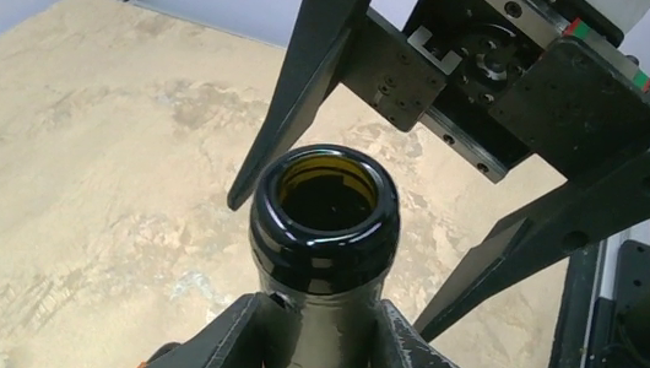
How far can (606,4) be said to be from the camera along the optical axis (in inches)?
6.16

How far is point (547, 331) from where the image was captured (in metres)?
0.406

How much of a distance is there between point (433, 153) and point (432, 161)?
12 mm

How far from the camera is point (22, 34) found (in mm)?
677

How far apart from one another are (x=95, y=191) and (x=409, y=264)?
294 mm

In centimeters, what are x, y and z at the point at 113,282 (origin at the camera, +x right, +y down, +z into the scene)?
(-16.9, 7.9, 42.4)

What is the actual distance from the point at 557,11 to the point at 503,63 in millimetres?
33

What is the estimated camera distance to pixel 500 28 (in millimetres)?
187

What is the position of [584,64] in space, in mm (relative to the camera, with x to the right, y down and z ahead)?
(78, -36, 159)

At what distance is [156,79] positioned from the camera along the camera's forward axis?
62.3cm

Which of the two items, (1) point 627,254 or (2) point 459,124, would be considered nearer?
(2) point 459,124

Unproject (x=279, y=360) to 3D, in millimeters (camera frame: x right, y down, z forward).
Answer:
(-11, 43, 128)

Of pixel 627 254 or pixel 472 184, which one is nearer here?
pixel 627 254

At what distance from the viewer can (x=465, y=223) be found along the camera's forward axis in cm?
48.3

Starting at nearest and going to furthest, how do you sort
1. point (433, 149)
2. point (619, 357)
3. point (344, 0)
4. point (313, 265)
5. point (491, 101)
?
1. point (313, 265)
2. point (344, 0)
3. point (491, 101)
4. point (619, 357)
5. point (433, 149)

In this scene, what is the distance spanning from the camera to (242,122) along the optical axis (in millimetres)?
574

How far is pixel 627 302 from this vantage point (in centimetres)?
41.3

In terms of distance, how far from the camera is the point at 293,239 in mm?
97

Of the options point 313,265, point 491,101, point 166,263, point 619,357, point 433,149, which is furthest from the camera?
point 433,149

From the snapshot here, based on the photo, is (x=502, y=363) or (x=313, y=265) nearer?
(x=313, y=265)

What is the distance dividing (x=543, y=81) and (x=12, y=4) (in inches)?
28.44

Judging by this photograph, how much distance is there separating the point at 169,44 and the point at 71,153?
0.705ft

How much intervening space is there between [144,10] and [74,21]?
0.089 meters
